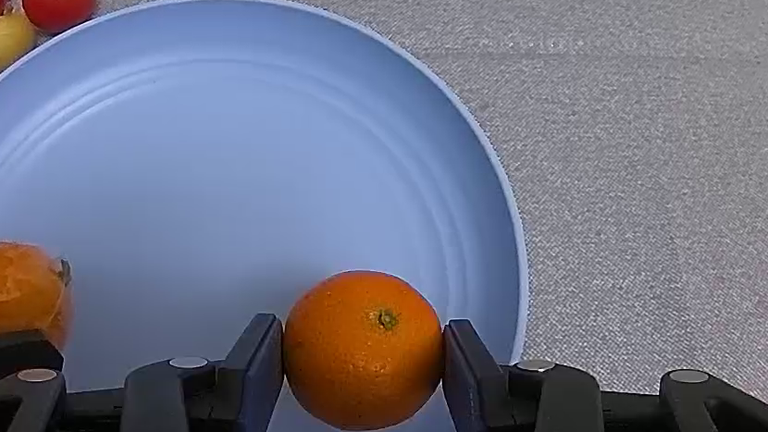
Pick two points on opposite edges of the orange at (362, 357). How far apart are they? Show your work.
Real span: about 3.4 cm
Edge pixels: (357, 271), (367, 429)
Span in the image = sqrt((367 - 357)^2 + (429 - 271)^2) = 158 px
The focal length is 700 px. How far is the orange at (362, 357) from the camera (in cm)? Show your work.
Depth = focal length * real span / span in the image = 700 * 3.4 / 158 = 15.1 cm
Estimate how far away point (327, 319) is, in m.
0.14
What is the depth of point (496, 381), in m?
0.11
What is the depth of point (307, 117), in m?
0.24
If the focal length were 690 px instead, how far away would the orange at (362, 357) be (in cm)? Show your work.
Depth = focal length * real span / span in the image = 690 * 3.4 / 158 = 14.8 cm
